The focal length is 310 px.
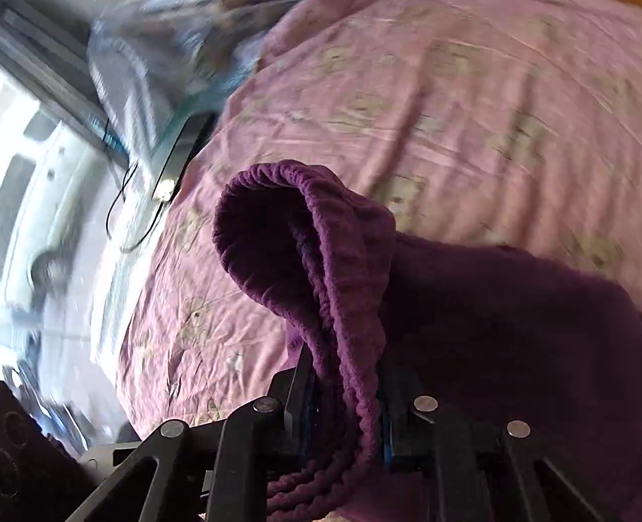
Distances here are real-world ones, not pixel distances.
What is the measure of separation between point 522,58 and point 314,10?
29.3 cm

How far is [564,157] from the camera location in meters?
0.149

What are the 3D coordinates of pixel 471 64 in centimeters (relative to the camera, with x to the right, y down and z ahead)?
(12.8, -17.4, 20.8)

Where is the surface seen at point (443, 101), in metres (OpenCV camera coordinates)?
(0.097, -0.131, 0.213)

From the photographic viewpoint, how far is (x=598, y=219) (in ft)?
0.408

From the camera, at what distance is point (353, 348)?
0.281 ft

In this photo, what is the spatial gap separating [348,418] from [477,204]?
0.152m

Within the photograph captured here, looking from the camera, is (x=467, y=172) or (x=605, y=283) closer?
(x=605, y=283)

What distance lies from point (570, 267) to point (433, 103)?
0.166 m

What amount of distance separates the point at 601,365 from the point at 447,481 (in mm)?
130

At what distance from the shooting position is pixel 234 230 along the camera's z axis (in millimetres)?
124

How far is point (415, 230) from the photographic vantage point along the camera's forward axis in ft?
0.656

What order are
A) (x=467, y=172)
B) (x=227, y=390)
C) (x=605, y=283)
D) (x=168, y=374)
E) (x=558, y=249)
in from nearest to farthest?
(x=605, y=283) → (x=558, y=249) → (x=467, y=172) → (x=227, y=390) → (x=168, y=374)

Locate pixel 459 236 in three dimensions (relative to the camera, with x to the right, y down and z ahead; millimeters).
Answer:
(84, -16, 176)

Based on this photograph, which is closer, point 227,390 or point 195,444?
point 195,444

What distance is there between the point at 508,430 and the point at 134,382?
0.483 m

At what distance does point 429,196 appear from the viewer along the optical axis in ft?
0.658

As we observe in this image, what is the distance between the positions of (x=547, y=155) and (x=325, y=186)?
0.167 m

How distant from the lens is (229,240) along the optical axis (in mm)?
124

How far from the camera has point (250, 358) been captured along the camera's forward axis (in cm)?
25.9

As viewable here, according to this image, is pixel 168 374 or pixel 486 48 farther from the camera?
pixel 168 374

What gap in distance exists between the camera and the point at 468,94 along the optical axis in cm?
20.3

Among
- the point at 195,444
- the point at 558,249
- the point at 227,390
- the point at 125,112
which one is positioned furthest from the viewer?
the point at 125,112
